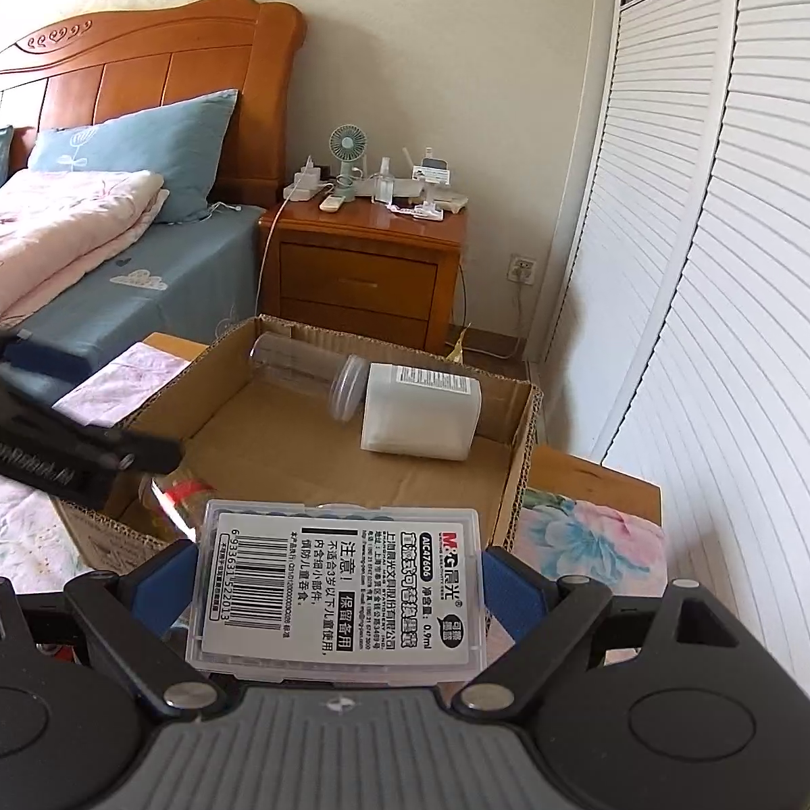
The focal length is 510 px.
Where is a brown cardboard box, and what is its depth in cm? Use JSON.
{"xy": [261, 441], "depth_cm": 39.3}
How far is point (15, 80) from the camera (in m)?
1.15
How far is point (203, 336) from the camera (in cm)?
100.9
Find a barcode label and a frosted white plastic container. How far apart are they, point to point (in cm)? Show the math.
Barcode label: at (408, 374), depth ≈ 36.1 cm
Frosted white plastic container: at (426, 413), depth ≈ 35.7 cm
Difference across the image ≈ 3.1 cm
Depth difference = 36.1 − 35.7 = 0.4 cm
Distance = √(difference across the image² + depth difference²) = √(3.1² + 0.4²) = 3.1 cm
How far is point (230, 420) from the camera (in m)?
0.41
